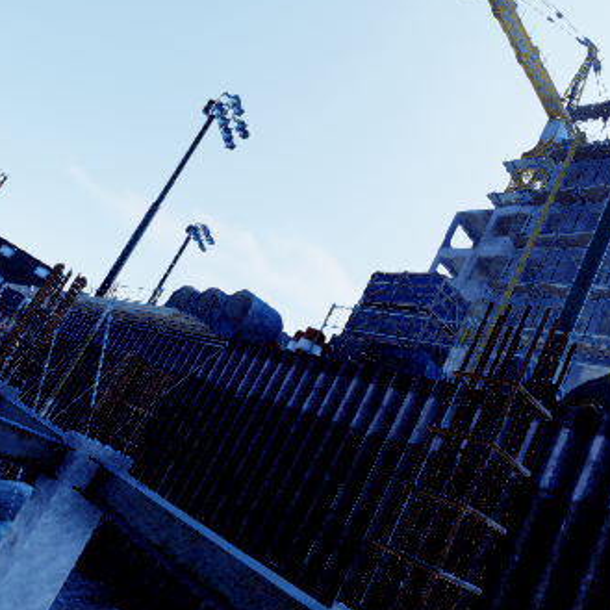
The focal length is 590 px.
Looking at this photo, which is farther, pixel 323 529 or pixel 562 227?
pixel 562 227

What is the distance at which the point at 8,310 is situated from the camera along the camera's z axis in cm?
5062

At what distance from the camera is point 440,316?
12582mm

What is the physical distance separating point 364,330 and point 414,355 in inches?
73.2

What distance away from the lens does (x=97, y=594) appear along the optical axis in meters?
12.9

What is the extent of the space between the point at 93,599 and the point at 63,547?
7.04 m

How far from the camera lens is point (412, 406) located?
9921mm

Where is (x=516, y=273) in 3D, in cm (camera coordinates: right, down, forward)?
(1439, -207, 3919)

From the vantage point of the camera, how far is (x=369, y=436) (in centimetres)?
1014

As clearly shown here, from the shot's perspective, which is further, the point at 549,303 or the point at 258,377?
the point at 549,303

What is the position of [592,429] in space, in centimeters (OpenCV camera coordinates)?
(393, 169, 748)

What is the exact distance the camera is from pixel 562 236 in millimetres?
39401

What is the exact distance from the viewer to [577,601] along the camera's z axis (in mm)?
6234

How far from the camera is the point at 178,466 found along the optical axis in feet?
45.9

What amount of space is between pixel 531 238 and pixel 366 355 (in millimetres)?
31057

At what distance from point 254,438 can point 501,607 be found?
21.8 feet

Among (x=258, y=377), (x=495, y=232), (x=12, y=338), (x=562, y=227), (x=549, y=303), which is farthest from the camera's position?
(x=495, y=232)

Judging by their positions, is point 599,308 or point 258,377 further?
point 599,308

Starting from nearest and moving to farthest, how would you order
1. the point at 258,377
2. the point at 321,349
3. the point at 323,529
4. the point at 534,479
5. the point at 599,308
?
the point at 534,479
the point at 323,529
the point at 258,377
the point at 321,349
the point at 599,308

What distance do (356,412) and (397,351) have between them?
215 centimetres

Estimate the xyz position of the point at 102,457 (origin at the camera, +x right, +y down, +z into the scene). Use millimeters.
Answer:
(-2265, 1780, 7033)

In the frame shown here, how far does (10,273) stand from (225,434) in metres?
45.2

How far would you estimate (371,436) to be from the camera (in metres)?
10.1
